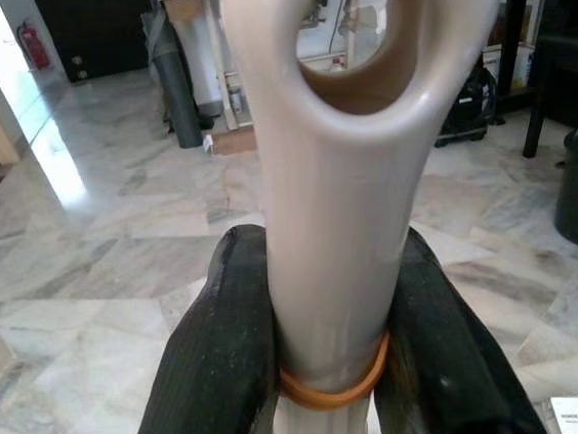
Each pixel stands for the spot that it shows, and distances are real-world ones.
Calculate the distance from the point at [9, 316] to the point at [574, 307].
1548 millimeters.
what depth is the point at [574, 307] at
1022 millimeters.
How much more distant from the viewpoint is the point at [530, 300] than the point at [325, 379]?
987 millimeters.
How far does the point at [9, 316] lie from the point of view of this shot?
1230 millimeters.
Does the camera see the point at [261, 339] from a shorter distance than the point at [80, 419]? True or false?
True.
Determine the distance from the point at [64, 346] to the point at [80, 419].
251 millimeters.
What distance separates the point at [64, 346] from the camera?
1105 millimeters.
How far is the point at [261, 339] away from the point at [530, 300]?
1184 millimeters.
